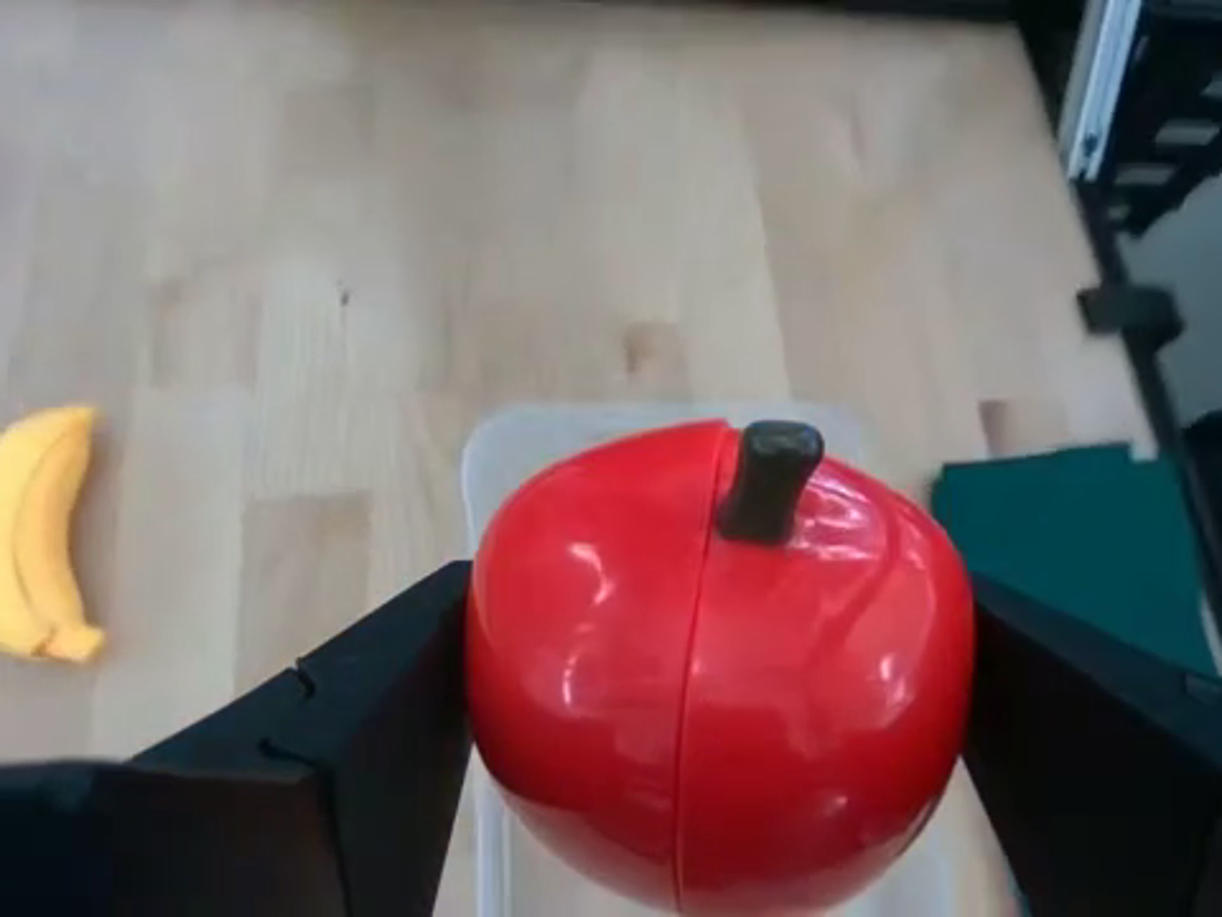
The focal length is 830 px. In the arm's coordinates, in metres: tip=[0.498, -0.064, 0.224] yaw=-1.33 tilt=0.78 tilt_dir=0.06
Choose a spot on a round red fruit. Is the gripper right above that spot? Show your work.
Round red fruit: at (706, 666)
Where the gripper would land: (724, 610)
Offset right in the image ≈ -0.010 m
Offset up in the image ≈ -0.013 m
Image right, in the arm's axes = (cos(yaw), sin(yaw)) = (cos(-1.33), sin(-1.33)) = (0.238, -0.971)
Image up, in the arm's axes = (-sin(yaw), cos(yaw)) = (0.971, 0.238)
Move = offset right × image right + offset up × image up = -0.010 × (0.238, -0.971) + (-0.013) × (0.971, 0.238) = (-0.015, 0.007) m
Goal = tip + move = (0.498, -0.064) + (-0.015, 0.007) = (0.483, -0.057) m
Length of the move = √((-0.015)² + 0.007²) = 0.017 m
Lined up (within 0.02 m)? 0.017 < 0.02, so yes
